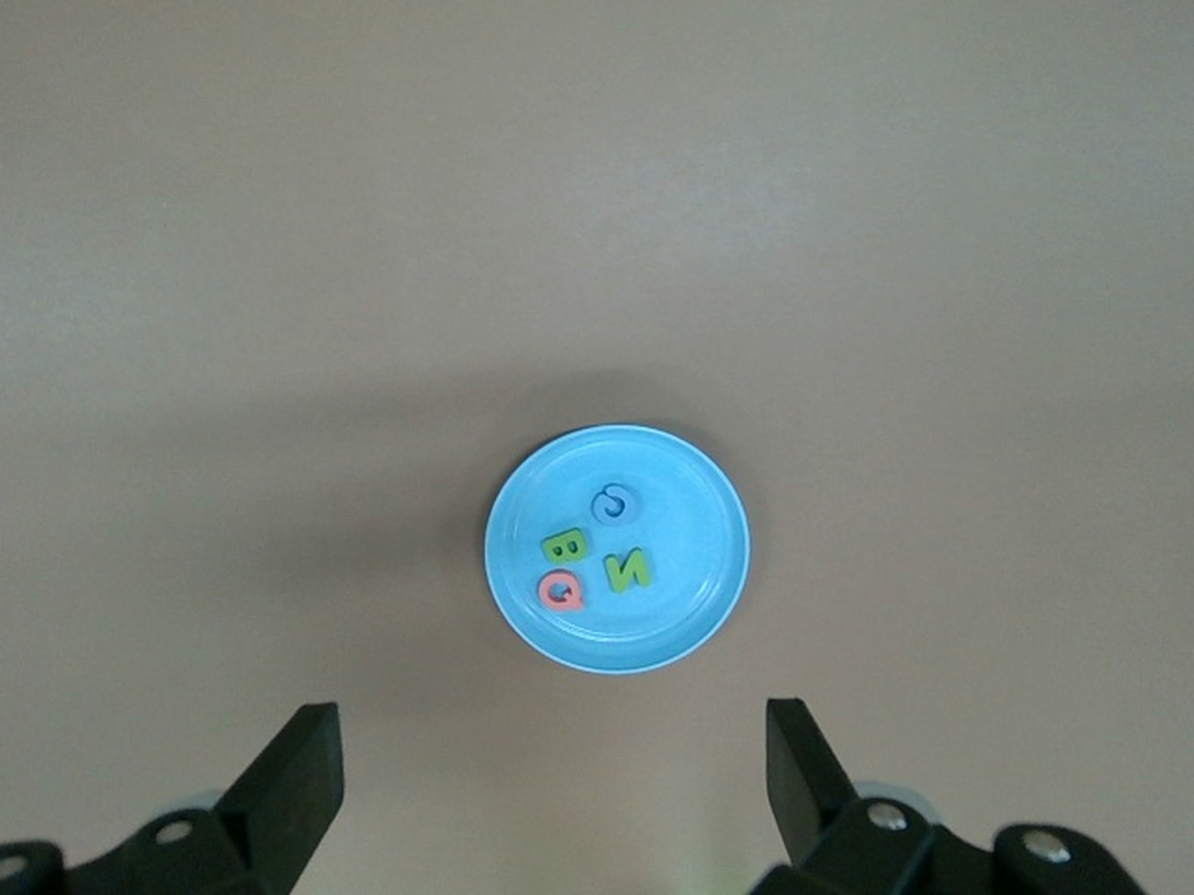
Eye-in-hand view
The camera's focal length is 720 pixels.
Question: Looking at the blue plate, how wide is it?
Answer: 20 cm

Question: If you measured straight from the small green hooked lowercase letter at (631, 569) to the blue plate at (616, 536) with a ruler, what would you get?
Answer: 3 cm

